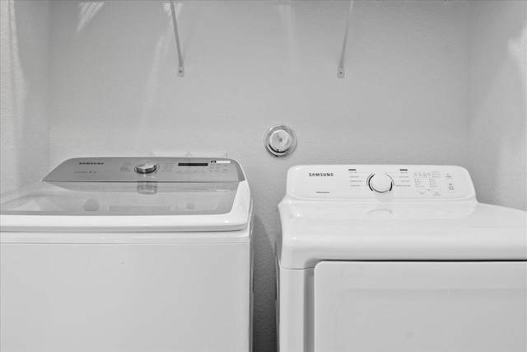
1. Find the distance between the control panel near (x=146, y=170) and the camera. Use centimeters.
Maybe 159.4 cm.
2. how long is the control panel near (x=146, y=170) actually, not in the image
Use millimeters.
Roughly 640 mm.
